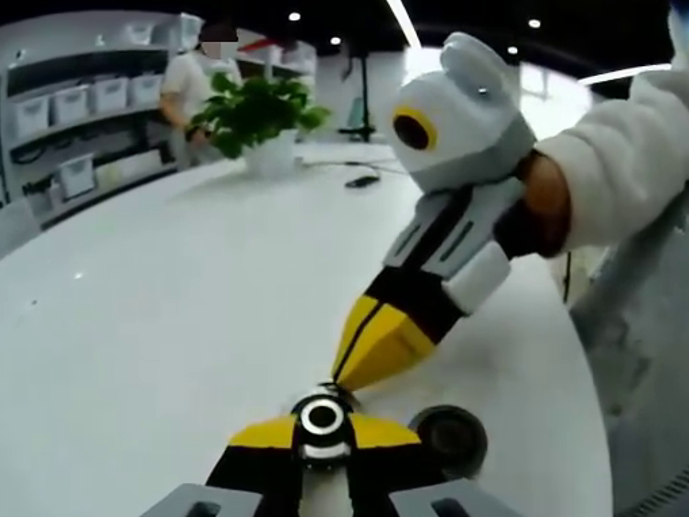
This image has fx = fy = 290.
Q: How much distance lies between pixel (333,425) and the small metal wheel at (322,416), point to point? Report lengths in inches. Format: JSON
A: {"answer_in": 0.4}
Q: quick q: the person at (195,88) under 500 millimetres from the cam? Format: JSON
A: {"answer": false}
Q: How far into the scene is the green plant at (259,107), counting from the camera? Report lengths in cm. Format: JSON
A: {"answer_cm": 61.1}
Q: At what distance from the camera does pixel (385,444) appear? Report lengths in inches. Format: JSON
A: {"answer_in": 3.0}
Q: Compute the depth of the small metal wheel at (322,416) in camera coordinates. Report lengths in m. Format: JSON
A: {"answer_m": 0.118}
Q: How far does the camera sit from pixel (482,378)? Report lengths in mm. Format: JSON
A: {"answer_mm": 161}
